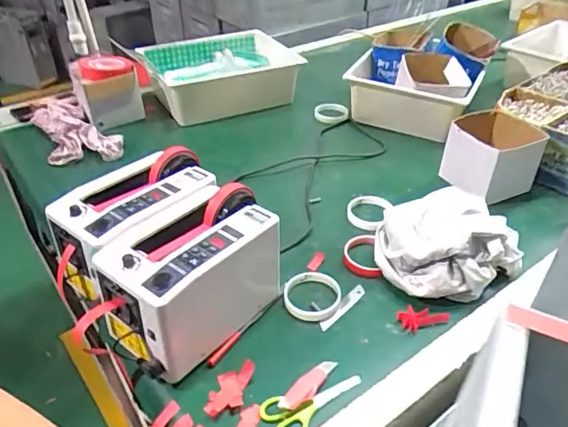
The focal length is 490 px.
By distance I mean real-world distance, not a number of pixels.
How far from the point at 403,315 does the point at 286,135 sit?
0.613 m

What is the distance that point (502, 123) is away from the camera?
97.7 centimetres

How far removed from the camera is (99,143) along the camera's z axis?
1.034m

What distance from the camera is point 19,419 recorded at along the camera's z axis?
0.302 metres

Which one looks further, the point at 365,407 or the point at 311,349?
the point at 311,349

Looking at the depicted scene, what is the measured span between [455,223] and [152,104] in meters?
0.890

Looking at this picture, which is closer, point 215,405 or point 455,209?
point 215,405

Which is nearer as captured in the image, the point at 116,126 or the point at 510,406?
the point at 510,406

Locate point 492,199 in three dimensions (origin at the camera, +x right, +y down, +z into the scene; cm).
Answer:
(40.2, -2.6, 93.8)

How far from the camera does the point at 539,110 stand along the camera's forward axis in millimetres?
1014

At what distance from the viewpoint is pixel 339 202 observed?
0.925 metres

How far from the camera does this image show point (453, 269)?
0.697 metres

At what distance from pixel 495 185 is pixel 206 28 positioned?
158.3 cm

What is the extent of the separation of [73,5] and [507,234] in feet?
3.493

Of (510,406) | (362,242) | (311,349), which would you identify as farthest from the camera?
(362,242)

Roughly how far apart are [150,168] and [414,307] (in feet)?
1.466

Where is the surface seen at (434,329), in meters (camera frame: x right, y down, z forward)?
(0.207, 0.160, 0.670)

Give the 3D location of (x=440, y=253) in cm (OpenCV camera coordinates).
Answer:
(22.3, 5.7, 69.4)

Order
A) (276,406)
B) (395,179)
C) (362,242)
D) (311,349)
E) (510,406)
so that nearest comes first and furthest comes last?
(510,406) → (276,406) → (311,349) → (362,242) → (395,179)

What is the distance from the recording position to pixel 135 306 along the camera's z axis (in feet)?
1.838

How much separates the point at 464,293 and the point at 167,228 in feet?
1.409

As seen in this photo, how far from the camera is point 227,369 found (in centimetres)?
61.7

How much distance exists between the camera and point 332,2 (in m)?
1.932
